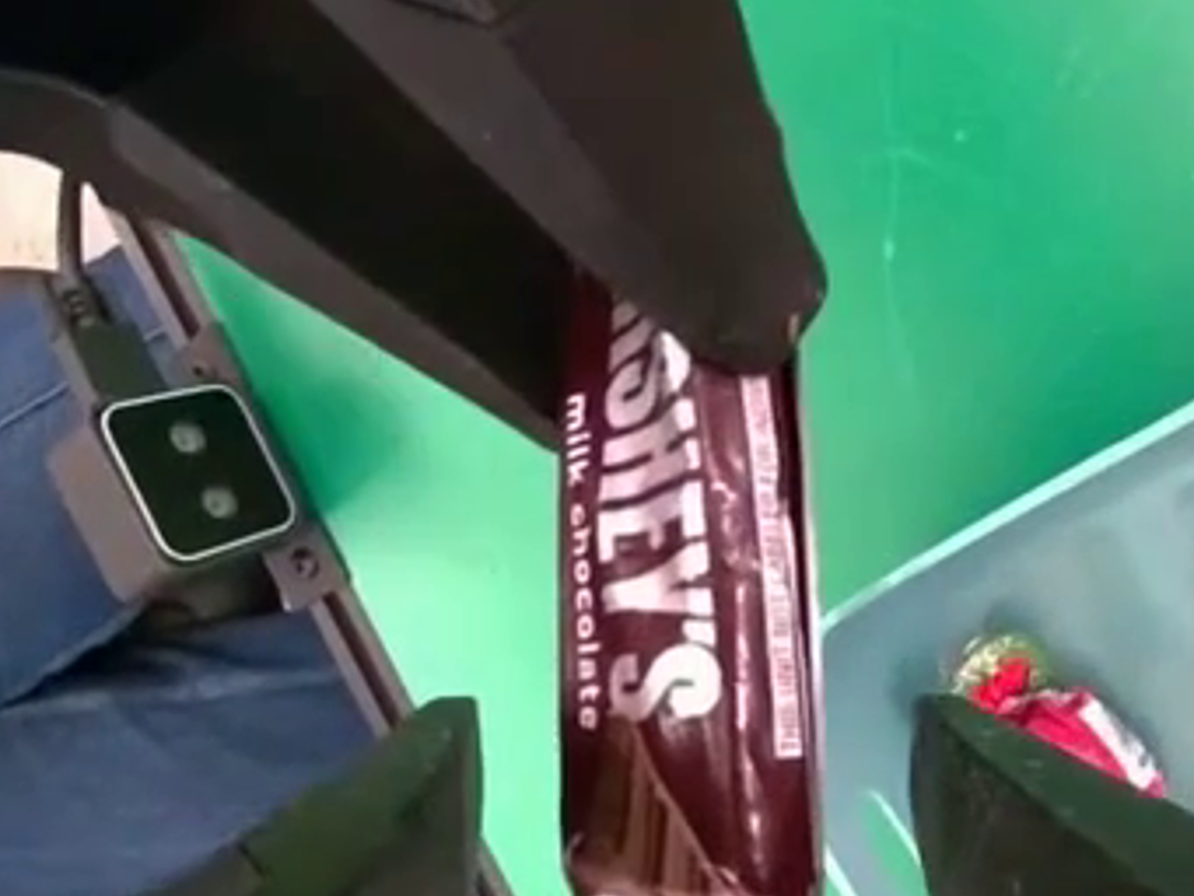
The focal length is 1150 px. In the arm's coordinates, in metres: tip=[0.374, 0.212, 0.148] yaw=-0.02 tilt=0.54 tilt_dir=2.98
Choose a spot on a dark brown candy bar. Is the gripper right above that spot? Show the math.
Dark brown candy bar: pixel (691, 722)
Going straight down, the gripper lands at: (708, 751)
Gap right in the image ≈ 0.004 m
Gap up in the image ≈ 0.008 m
Image right, in the arm's axes = (cos(yaw), sin(yaw)) = (cos(-0.02), sin(-0.02)) = (1.000, -0.020)
Image up, in the arm's axes = (-sin(yaw), cos(yaw)) = (0.020, 1.000)
Move = gap right × image right + gap up × image up = 0.004 × (1.000, -0.020) + 0.008 × (0.020, 1.000) = (0.004, 0.008) m
Goal = tip + move = (0.374, 0.212) + (0.004, 0.008) = (0.378, 0.220) m
Length of the move = √(0.004² + 0.008²) = 0.009 m
Lined up (within 0.02 m)? 0.009 < 0.02, so yes
